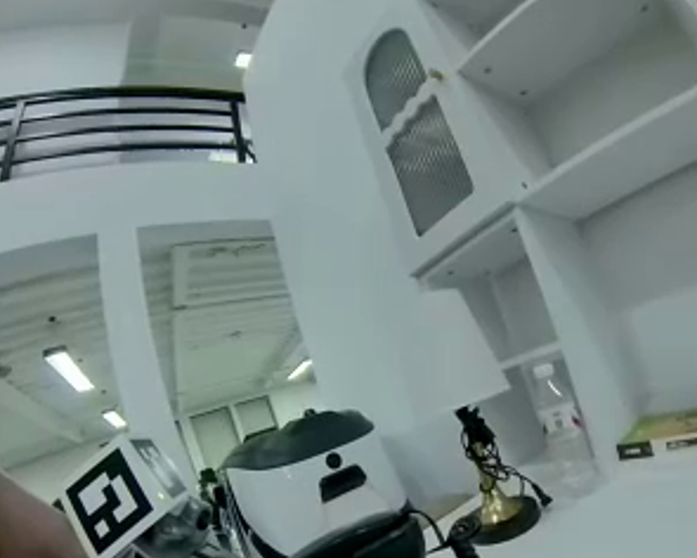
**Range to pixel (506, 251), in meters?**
about 0.718 m

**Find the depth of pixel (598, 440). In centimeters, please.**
about 42.7 cm

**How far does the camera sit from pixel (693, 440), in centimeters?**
about 32.6 cm

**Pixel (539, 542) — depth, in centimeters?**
about 32.3 cm

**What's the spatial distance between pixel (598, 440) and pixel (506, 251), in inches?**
about 17.0 in

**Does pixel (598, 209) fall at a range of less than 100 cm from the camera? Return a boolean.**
true

